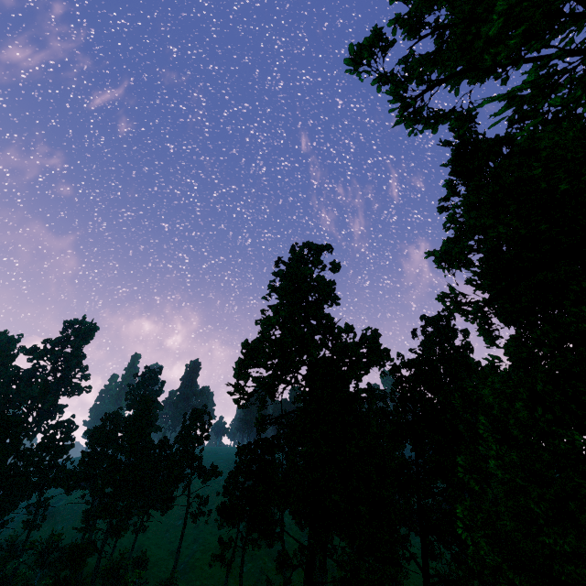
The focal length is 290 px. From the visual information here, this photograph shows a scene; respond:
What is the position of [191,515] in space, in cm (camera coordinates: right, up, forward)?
(-1809, -3985, 5238)

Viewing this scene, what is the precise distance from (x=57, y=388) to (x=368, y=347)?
86.3m

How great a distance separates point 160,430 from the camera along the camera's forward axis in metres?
71.4

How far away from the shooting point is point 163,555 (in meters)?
64.6

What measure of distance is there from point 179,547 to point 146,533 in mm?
28894

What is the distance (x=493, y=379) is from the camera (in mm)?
9242

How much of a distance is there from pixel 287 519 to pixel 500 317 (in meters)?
90.1

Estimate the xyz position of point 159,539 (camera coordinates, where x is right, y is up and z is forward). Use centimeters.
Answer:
(-3186, -5901, 7006)

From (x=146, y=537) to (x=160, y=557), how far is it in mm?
8652

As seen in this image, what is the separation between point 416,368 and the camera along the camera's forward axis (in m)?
27.8

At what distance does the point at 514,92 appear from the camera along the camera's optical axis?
4793mm

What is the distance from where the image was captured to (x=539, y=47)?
21.4 feet

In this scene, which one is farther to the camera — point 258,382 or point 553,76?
point 258,382

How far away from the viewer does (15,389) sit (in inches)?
2933

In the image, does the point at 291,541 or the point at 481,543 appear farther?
the point at 291,541

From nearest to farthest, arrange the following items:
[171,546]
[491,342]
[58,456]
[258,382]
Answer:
[491,342] < [258,382] < [58,456] < [171,546]

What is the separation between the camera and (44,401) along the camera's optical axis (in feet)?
247

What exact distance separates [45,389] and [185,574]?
2101 inches

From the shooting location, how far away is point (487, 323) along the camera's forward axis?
11891mm

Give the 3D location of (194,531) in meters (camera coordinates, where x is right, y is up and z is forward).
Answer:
(-24.57, -59.53, 73.12)

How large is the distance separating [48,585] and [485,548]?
52.3 m

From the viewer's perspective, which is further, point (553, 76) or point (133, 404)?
point (133, 404)

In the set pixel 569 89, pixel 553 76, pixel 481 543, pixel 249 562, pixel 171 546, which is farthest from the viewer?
pixel 171 546
